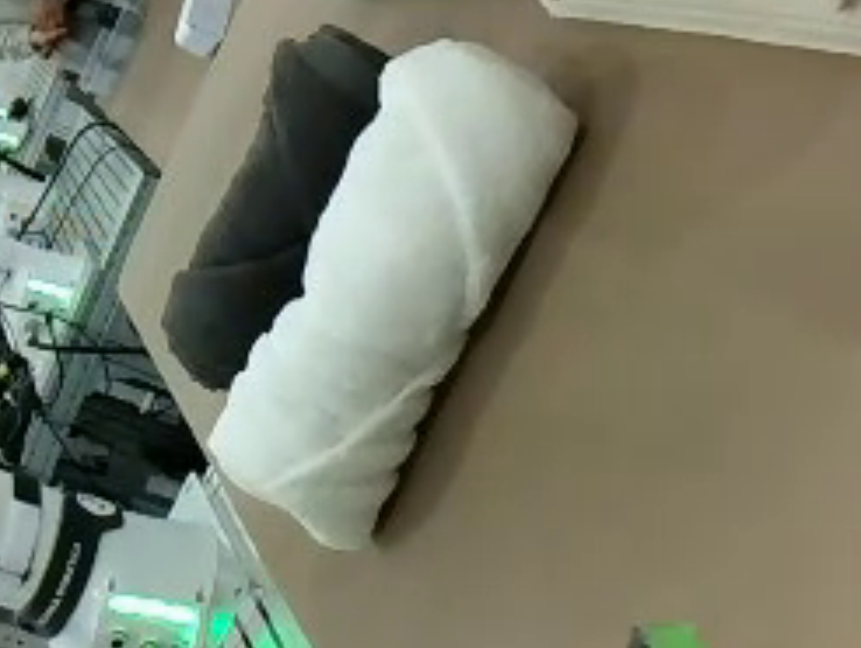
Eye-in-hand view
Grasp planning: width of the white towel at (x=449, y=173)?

About 7.3 cm

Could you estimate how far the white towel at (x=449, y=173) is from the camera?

About 49.4 cm

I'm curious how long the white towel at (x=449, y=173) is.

About 20.4 cm

